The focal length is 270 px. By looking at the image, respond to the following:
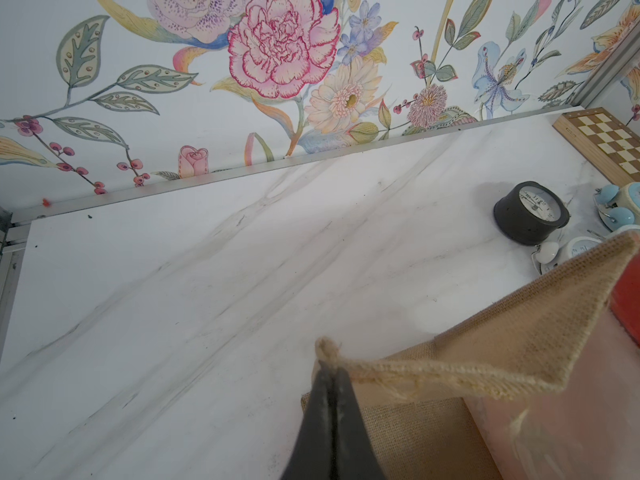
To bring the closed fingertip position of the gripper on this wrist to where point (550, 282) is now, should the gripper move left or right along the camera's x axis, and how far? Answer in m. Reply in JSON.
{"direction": "right", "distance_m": 0.127}

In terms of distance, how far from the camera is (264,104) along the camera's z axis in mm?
401

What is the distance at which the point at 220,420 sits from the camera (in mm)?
283

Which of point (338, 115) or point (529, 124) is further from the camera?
point (529, 124)

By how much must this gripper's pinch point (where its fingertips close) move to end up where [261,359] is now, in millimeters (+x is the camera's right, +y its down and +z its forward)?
(-71, 78, 216)

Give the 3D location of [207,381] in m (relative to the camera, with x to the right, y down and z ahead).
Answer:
(-0.120, 0.142, 0.299)

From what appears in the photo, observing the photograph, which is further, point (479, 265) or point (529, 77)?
point (529, 77)

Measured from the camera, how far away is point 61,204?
41.3 cm

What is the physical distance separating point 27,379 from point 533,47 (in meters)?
0.884

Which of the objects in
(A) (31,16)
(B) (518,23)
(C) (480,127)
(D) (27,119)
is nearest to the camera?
(A) (31,16)

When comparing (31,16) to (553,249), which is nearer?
(31,16)

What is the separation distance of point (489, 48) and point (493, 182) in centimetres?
22.5

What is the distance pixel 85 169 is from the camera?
39.1 centimetres

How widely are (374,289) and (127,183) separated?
39.9 centimetres

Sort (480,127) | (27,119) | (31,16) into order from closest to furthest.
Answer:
(31,16) < (27,119) < (480,127)

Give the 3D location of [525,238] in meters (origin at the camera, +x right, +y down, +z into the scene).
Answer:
(0.309, -0.002, 0.388)

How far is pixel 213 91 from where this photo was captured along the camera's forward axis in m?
0.365

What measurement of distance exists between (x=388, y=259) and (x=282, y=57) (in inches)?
11.68

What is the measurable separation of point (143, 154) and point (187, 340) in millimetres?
259

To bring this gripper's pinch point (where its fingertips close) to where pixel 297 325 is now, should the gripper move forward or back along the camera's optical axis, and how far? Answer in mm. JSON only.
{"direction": "forward", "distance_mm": 236}

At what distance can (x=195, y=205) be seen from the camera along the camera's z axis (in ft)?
1.337

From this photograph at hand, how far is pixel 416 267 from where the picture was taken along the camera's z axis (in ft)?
1.241

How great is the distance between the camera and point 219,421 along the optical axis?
0.282 m

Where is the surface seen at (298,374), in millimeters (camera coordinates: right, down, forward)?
(-23, 140, 306)

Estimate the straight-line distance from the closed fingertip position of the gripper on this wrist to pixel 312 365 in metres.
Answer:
0.230

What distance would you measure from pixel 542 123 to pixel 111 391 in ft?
2.782

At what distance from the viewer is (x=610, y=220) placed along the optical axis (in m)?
0.406
